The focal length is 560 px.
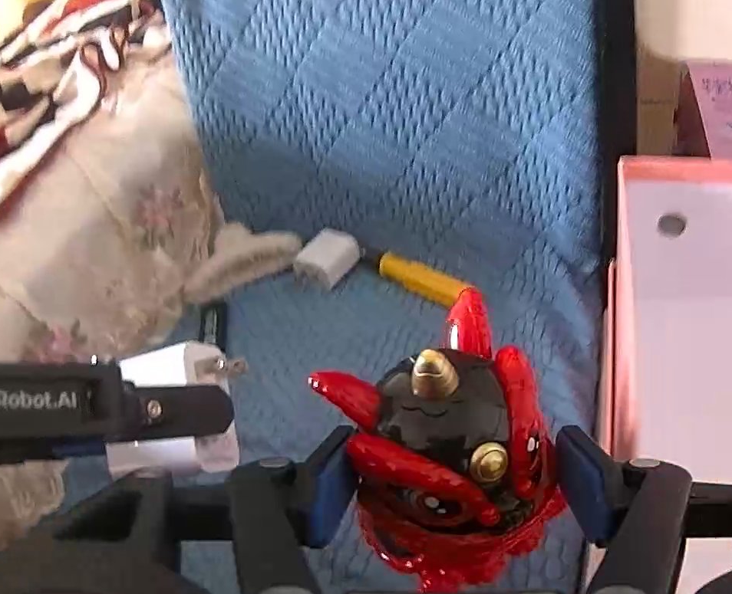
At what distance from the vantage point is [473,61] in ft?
1.173

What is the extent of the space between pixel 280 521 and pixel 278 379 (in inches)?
13.15

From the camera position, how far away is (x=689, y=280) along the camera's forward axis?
35.1 cm

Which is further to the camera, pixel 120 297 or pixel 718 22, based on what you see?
pixel 120 297

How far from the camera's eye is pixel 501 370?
0.127 m

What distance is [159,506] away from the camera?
0.260 ft

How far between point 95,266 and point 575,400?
37.0 centimetres

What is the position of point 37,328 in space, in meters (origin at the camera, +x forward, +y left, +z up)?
(0.375, 0.252, -0.022)

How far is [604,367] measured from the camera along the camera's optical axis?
0.345 metres

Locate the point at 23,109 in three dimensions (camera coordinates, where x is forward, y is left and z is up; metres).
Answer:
(0.566, 0.425, 0.223)

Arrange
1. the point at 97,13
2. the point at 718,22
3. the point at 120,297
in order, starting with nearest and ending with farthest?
the point at 718,22, the point at 120,297, the point at 97,13

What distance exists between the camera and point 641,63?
30.2cm

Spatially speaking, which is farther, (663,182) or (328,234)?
(328,234)

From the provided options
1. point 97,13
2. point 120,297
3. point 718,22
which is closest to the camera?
point 718,22

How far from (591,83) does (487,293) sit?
0.174m

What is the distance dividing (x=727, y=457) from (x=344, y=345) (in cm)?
27.3

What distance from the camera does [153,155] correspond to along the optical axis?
0.468 m

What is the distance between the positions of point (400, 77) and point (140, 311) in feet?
0.926

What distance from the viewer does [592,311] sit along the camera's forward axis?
37.9cm

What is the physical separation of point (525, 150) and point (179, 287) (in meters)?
0.316

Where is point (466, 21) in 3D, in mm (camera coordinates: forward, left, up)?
(341, -61, 184)

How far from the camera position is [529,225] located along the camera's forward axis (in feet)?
1.377

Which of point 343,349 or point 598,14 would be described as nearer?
point 598,14
